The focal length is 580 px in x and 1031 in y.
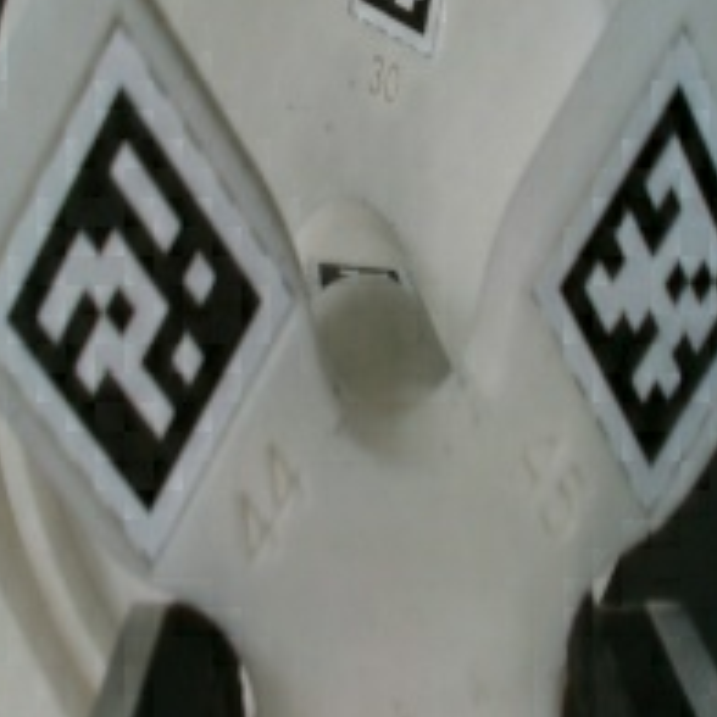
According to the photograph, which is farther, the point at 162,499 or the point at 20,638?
the point at 20,638

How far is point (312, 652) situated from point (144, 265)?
1.33 inches

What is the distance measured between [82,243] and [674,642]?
0.078 meters

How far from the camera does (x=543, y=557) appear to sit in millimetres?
73

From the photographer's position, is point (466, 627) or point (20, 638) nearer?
point (466, 627)

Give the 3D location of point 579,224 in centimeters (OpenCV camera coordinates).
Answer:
(2.5, -0.8, 6.4)

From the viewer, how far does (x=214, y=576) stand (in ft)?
0.231

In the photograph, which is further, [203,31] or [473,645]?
[203,31]

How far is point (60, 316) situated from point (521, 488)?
5.4 centimetres

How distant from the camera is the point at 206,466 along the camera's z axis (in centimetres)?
6.7

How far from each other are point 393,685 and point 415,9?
5.00 inches

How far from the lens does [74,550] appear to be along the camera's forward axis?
182mm

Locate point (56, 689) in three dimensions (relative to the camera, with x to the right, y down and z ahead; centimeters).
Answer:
(-9.0, 5.6, 17.5)

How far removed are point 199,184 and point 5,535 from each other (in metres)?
0.143

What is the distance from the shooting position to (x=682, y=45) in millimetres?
61

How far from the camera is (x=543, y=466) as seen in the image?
0.071 m

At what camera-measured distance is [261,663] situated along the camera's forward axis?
7.4 cm

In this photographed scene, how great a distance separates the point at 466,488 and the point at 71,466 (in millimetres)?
46

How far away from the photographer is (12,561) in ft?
0.555

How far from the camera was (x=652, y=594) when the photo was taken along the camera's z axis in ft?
0.721

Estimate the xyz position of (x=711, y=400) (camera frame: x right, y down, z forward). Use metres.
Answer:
(0.042, 0.003, 0.069)
